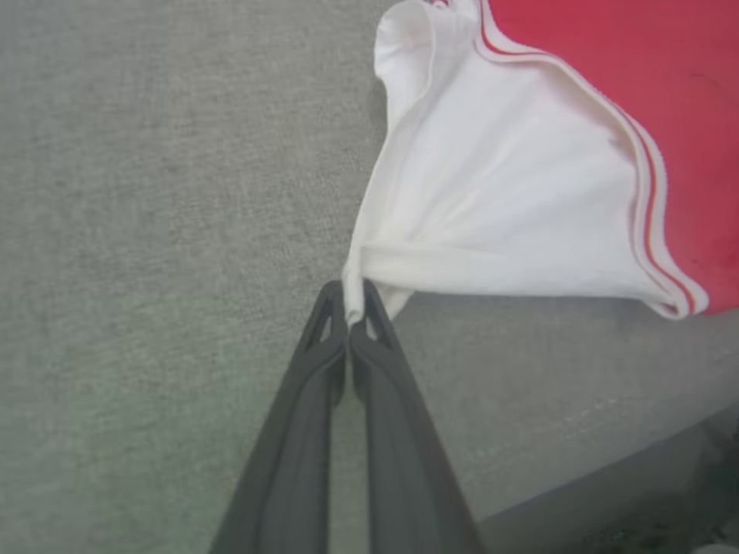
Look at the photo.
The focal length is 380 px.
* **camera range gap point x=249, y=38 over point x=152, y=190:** 2.3 cm
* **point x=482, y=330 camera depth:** 12.7 cm
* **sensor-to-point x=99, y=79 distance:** 13.7 cm
